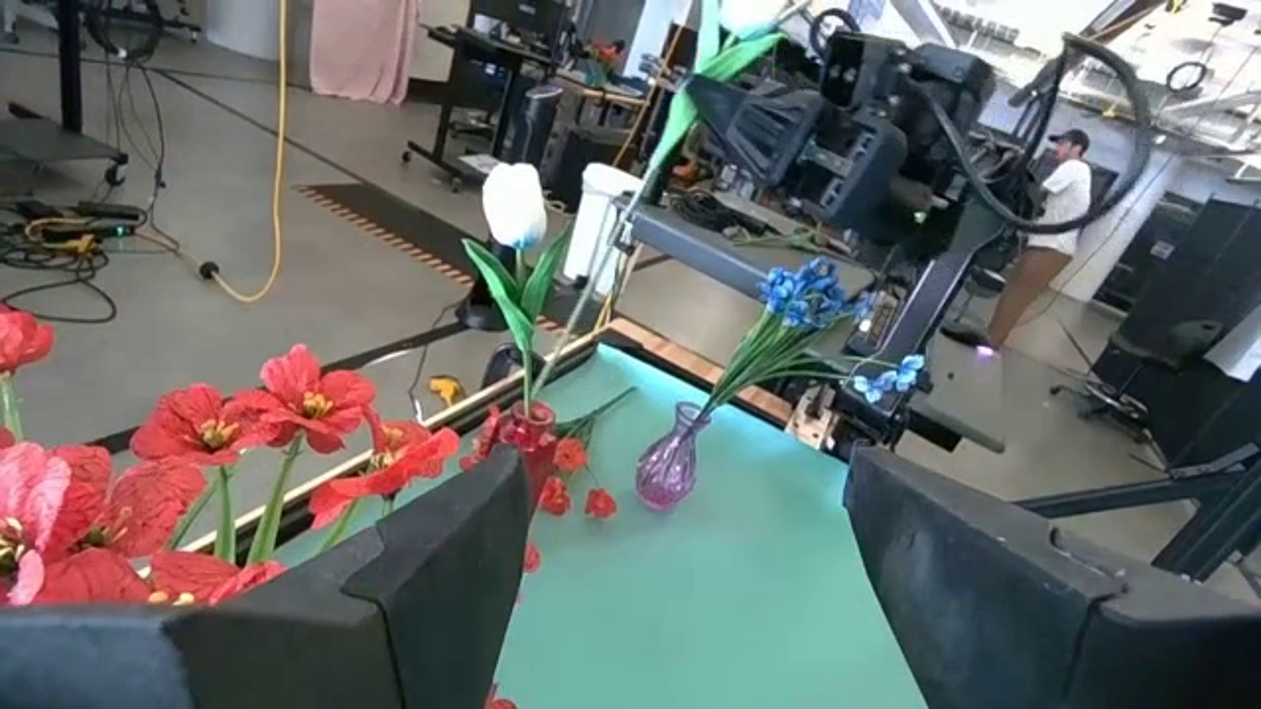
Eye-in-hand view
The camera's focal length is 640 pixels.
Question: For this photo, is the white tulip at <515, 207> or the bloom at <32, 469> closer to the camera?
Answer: bloom

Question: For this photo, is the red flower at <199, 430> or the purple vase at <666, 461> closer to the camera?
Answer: red flower

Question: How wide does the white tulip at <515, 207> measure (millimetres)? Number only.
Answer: 33

